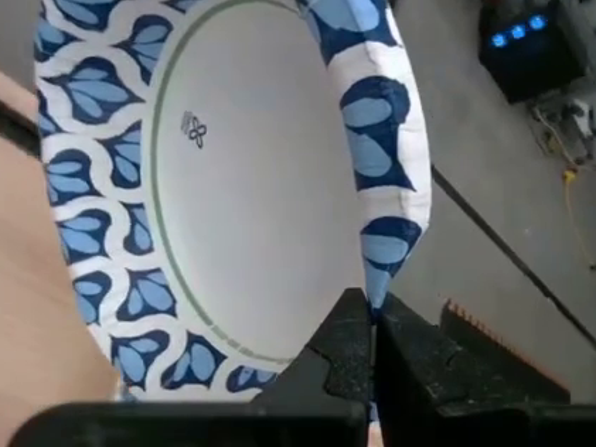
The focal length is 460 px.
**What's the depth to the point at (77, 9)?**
approximately 0.18 m

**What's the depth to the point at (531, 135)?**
approximately 2.93 m

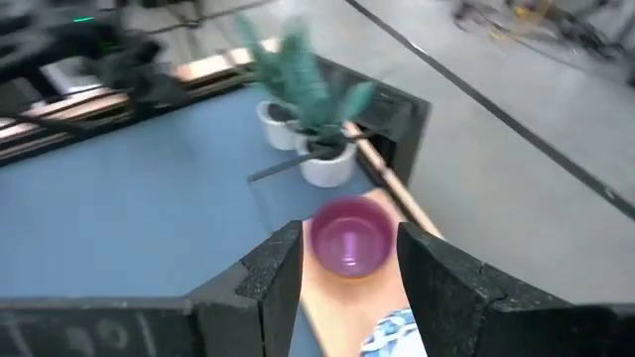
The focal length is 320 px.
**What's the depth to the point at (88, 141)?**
approximately 0.74 m

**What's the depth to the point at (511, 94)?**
approximately 2.01 m

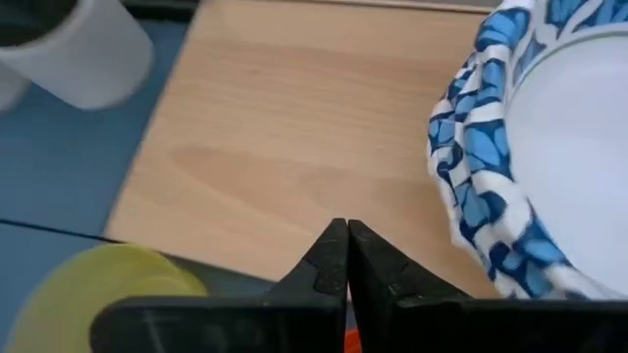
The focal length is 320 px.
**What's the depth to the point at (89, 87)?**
approximately 0.29 m

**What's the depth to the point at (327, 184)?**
approximately 0.21 m

